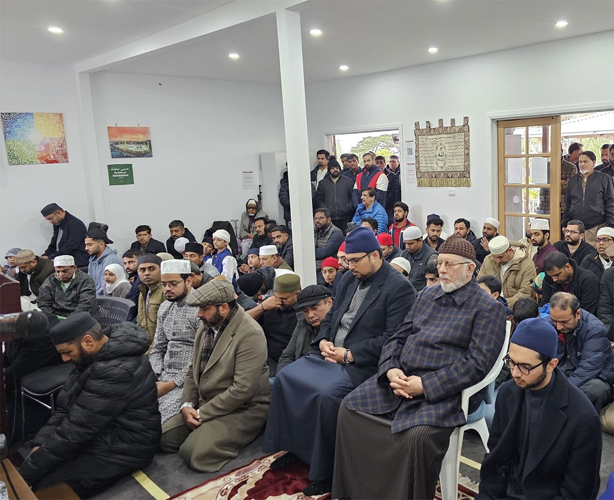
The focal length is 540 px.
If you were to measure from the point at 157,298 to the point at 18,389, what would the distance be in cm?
113

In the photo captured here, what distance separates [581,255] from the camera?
192 inches

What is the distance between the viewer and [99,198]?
7.46 meters

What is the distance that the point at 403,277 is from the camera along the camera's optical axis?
3.04 meters

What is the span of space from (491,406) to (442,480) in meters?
0.63

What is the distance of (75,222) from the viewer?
696 centimetres

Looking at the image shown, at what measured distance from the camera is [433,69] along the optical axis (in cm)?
770

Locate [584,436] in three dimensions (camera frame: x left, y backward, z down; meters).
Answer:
(-1.05, -2.06, 0.71)

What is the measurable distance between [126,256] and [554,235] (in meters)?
5.38

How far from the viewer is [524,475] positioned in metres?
2.13

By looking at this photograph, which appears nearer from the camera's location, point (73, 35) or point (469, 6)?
point (469, 6)

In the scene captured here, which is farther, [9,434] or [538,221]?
[538,221]

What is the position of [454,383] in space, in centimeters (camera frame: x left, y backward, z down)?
(-67, -245, 60)

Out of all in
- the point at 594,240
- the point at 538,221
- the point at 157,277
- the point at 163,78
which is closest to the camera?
the point at 157,277

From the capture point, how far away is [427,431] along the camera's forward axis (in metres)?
2.37

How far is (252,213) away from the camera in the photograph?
8492mm

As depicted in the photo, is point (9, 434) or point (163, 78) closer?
point (9, 434)

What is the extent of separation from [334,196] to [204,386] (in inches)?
206

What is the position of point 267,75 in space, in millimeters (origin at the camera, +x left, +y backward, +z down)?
(624, -8469, -2725)

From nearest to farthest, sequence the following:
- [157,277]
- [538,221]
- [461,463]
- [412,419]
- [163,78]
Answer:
[412,419], [461,463], [157,277], [538,221], [163,78]

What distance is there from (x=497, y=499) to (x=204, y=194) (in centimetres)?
709

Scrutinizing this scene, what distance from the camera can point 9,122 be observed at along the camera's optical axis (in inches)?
265

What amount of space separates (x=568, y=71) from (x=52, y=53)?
6.13 metres
